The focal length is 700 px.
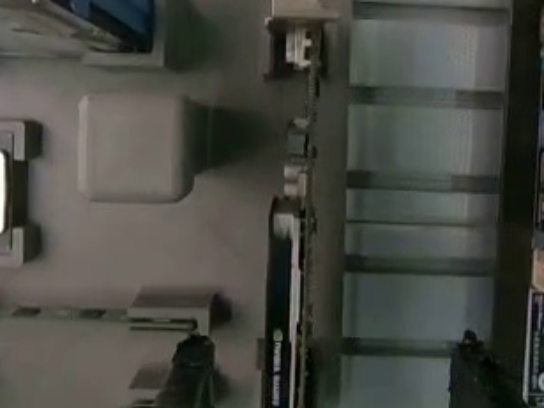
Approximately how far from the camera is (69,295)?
334mm

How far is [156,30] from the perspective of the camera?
28.1 cm

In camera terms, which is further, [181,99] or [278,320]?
[278,320]

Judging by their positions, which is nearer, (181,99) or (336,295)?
(181,99)

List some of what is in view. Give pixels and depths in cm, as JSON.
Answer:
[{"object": "gpu", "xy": [290, 308], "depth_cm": 25.3}, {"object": "tray", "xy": [145, 149], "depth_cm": 18.2}]

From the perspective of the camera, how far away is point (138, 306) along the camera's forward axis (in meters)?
0.31

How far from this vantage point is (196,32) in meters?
0.32

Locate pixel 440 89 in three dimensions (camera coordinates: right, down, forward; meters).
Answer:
(0.080, -0.055, 0.324)

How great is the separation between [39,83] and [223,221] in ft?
0.35

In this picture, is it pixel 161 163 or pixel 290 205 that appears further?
pixel 290 205

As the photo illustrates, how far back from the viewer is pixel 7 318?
1.031ft

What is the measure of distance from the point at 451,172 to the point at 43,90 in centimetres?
19.5

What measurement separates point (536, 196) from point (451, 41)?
0.269ft

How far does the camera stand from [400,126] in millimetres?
327

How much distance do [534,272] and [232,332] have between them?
141mm

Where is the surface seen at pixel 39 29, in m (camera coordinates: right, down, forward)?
(-0.075, -0.057, 0.225)

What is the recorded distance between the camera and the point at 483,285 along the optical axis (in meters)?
0.33

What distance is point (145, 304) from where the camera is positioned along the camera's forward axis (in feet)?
1.04
